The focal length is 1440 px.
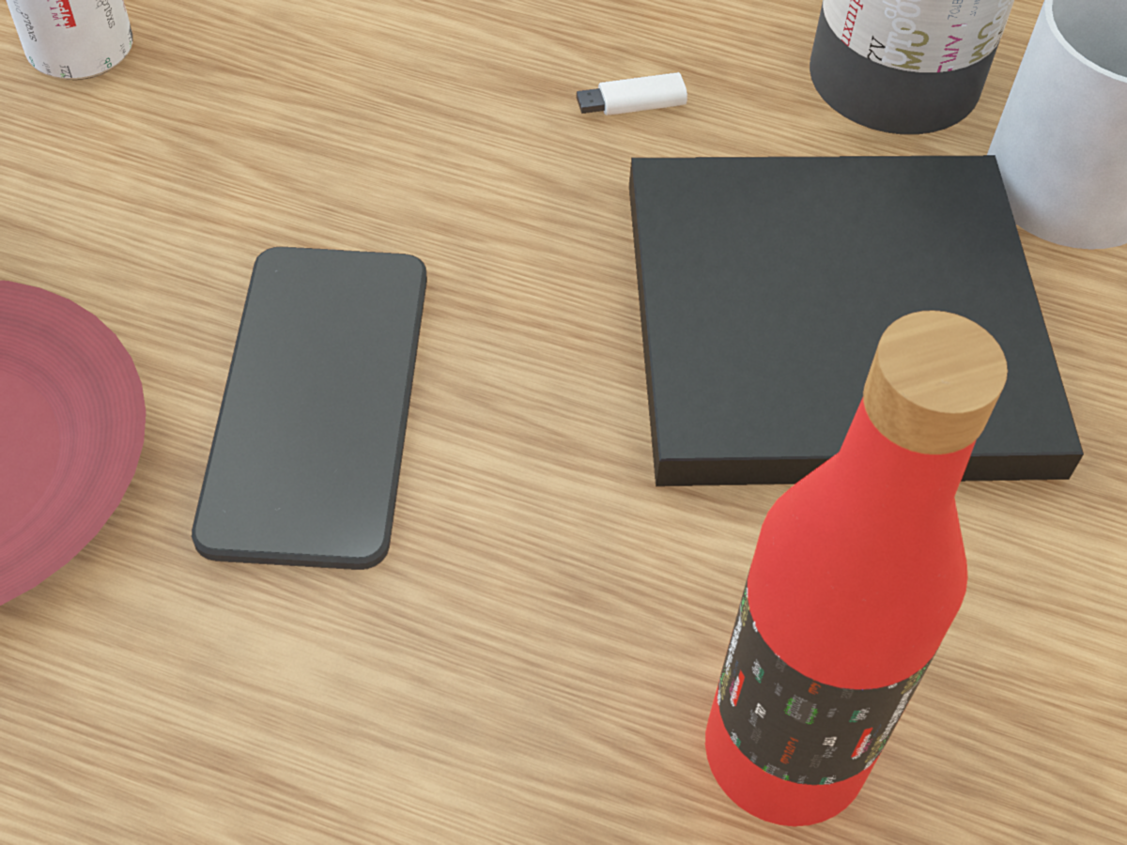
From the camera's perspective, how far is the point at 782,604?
1.311 feet

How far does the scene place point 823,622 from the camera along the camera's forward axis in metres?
0.392

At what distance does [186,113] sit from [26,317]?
0.486 feet

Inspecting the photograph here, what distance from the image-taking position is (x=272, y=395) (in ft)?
1.959

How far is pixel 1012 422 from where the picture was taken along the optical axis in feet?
1.921

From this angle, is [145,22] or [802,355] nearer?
[802,355]

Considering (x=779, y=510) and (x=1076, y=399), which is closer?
(x=779, y=510)

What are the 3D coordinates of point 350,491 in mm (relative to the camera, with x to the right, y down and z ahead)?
(-85, 27, 571)

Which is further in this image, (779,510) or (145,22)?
(145,22)

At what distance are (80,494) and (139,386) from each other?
0.170 ft

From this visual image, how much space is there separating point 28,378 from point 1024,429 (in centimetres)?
41.3

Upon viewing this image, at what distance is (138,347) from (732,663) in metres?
0.307

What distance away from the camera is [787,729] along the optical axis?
0.445 meters

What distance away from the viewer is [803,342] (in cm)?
60.6

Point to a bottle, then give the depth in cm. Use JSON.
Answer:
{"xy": [855, 581], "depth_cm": 38.1}

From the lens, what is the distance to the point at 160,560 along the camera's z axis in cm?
56.0

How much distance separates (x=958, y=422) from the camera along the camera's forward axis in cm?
32.9

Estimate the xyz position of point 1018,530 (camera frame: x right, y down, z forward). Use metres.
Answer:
(0.184, 0.044, 0.580)

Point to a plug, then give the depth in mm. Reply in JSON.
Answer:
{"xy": [634, 95], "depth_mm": 706}
